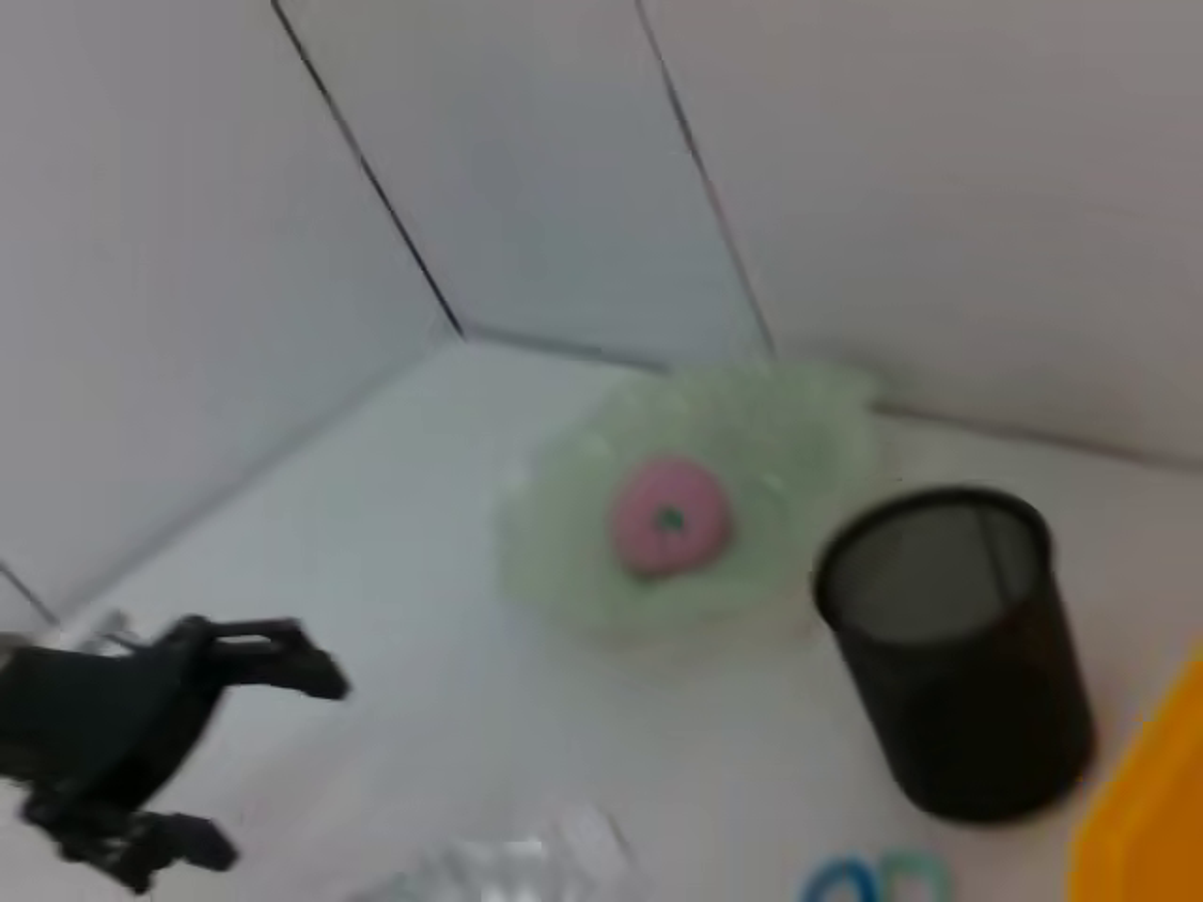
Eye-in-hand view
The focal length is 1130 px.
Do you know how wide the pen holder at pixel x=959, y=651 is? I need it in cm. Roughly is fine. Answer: 8 centimeters.
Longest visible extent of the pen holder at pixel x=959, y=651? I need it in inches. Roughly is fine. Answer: 5 inches.
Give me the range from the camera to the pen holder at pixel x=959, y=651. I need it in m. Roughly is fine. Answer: 0.37 meters.
